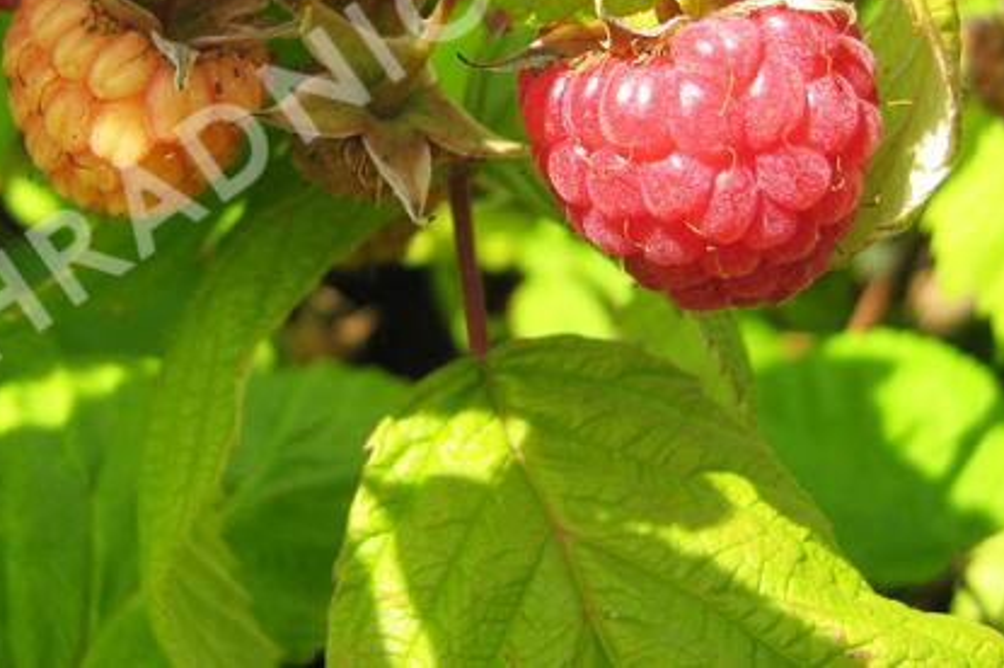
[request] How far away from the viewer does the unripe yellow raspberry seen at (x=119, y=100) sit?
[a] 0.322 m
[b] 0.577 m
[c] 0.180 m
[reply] [c] 0.180 m
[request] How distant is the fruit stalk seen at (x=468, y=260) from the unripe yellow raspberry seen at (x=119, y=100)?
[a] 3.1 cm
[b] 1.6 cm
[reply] [a] 3.1 cm
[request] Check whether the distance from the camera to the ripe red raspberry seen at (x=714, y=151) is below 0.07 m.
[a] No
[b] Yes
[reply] [a] No
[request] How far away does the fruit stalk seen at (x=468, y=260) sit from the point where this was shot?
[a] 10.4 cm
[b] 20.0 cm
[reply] [b] 20.0 cm
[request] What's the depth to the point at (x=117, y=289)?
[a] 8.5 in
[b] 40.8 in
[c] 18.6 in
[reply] [a] 8.5 in
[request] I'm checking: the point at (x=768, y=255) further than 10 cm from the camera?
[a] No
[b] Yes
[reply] [b] Yes
